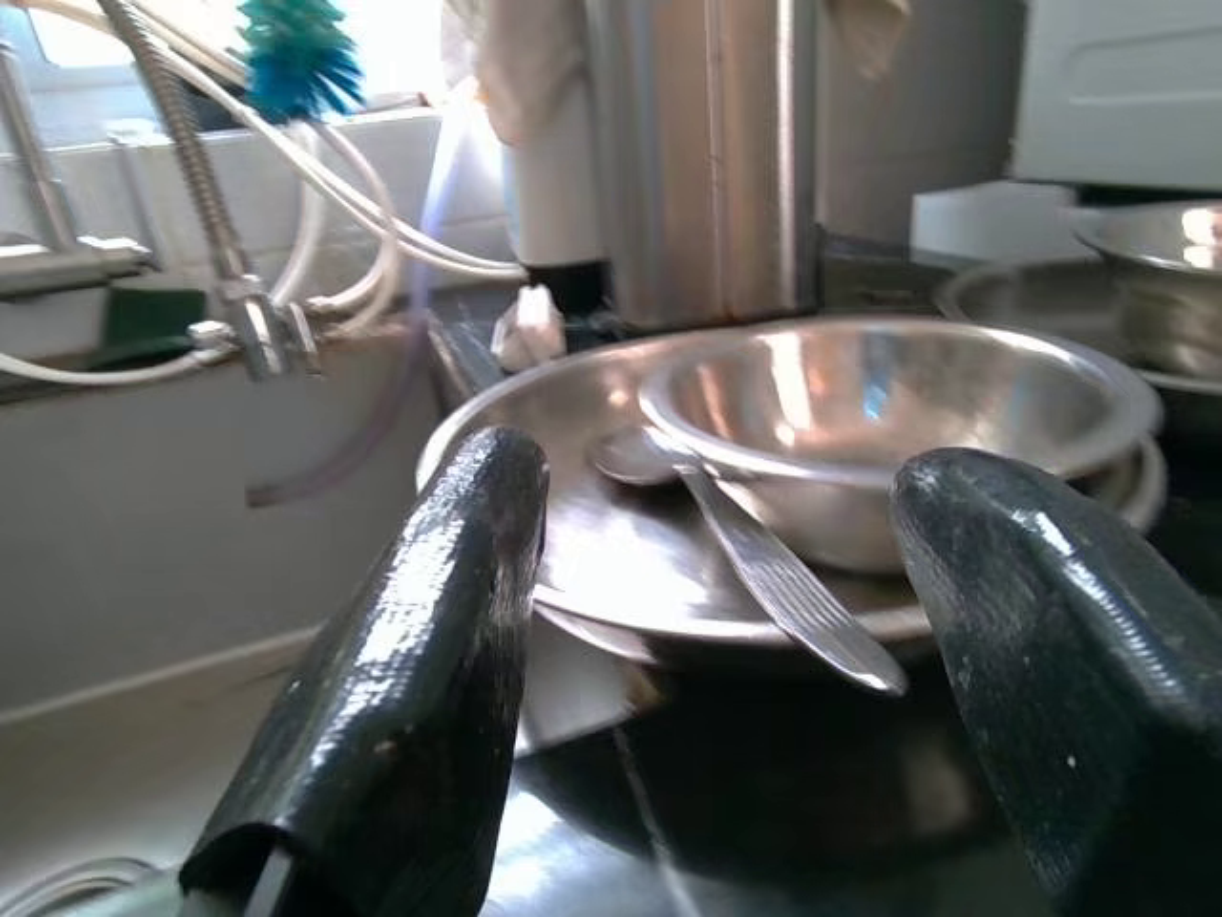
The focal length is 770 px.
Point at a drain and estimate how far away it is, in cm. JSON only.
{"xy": [90, 879], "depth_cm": 42.9}
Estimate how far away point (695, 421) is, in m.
0.227
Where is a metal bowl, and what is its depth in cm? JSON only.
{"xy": [804, 415], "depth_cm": 24.4}
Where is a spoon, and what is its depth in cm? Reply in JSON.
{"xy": [634, 457], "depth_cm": 25.1}
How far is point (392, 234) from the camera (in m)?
0.434
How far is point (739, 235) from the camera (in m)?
0.380
